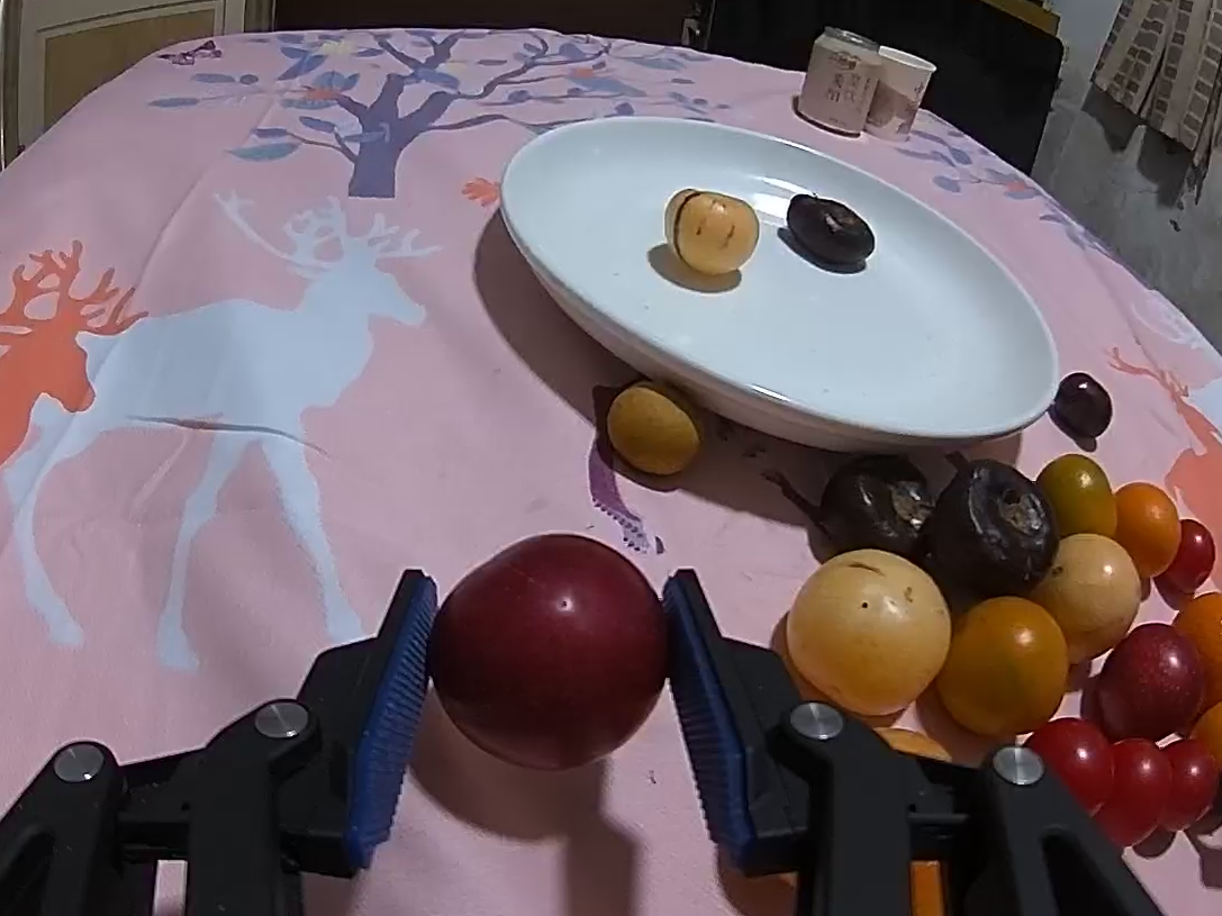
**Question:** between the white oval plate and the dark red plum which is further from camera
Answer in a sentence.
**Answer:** Looking at the white oval plate and the dark red plum, the one further back is the white oval plate.

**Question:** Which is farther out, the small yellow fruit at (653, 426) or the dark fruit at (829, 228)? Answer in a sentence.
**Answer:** Given the small yellow fruit at (653, 426) and the dark fruit at (829, 228), the farther one from the lens is the dark fruit.

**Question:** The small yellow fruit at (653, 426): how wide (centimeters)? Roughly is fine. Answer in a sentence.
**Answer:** Side to side, the width of the small yellow fruit at (653, 426) is about 3 centimeters.

